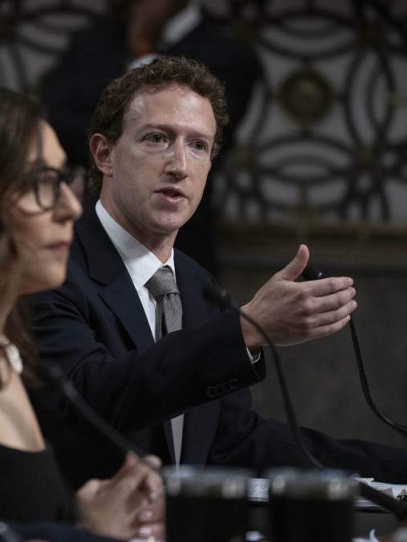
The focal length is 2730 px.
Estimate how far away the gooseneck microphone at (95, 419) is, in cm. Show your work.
Edge pixels: (41, 361), (139, 458)
Real span across the line of sight ≈ 19.2 cm
Span in the image = sqrt((139 - 41)^2 + (458 - 361)^2) = 138 px
Distance from the camera = focal length * real span / span in the image = 2730 * 19.2 / 138 = 379.8 cm
